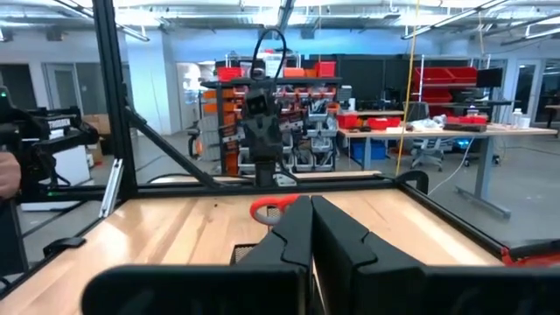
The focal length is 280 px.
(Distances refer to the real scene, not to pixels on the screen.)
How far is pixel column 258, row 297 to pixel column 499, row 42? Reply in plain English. The vector from pixel column 258, row 297 to pixel column 499, row 42 has a length of 5.79 m.
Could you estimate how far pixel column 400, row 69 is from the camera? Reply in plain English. The z-distance from the camera to pixel column 400, row 69 is 4.08 m.
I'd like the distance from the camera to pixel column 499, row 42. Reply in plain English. Looking through the camera, pixel column 499, row 42 is about 4.37 m away.
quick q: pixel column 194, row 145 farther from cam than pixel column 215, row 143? yep
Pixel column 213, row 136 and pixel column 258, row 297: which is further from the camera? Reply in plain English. Ranking pixel column 213, row 136 and pixel column 258, row 297 by depth, the farther comes out as pixel column 213, row 136.
